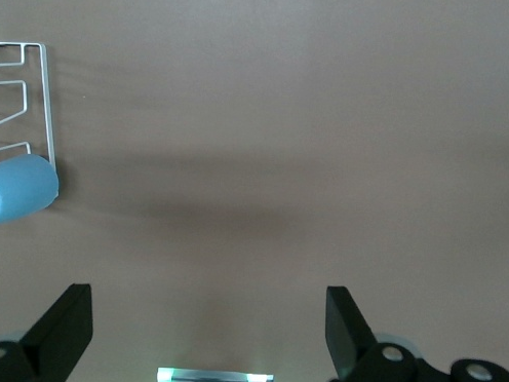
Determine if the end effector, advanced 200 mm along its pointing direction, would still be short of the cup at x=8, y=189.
yes
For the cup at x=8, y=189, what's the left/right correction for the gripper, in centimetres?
That's 25.4 cm to the left.
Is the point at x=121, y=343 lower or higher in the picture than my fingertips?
The point at x=121, y=343 is lower in the picture.
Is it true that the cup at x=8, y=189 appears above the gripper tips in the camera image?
Yes.
